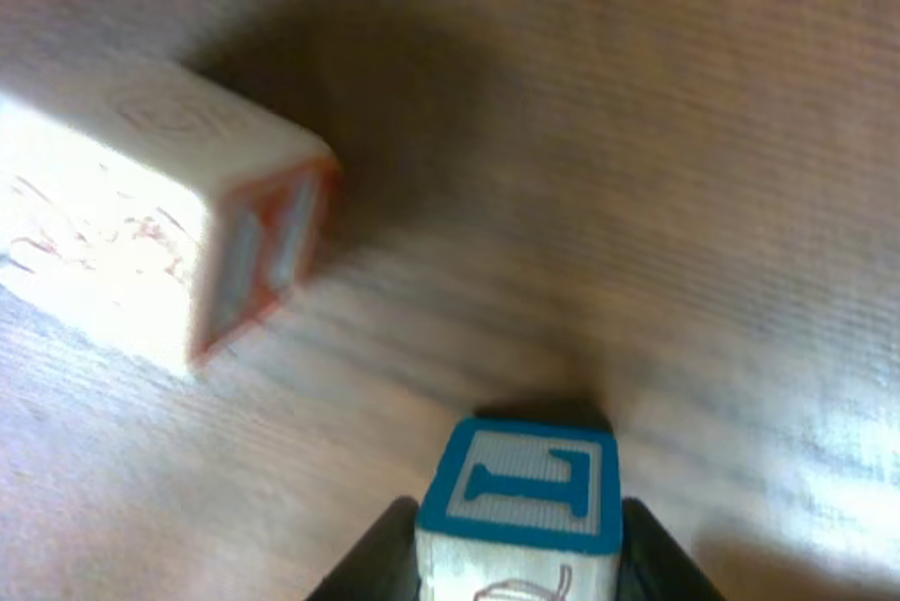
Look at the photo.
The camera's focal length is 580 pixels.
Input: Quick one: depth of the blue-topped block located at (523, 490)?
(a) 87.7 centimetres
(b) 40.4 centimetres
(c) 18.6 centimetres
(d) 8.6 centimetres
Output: d
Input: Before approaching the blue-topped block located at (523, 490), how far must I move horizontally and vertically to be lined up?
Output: right: 0.1 centimetres / up: 1.2 centimetres
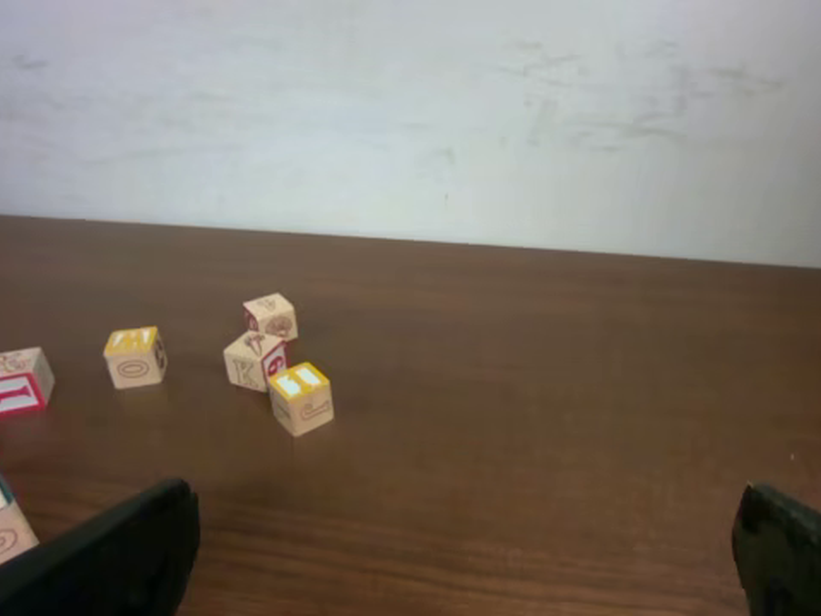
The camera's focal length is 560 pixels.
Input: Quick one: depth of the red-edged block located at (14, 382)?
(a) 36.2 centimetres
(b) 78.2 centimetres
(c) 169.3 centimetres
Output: a
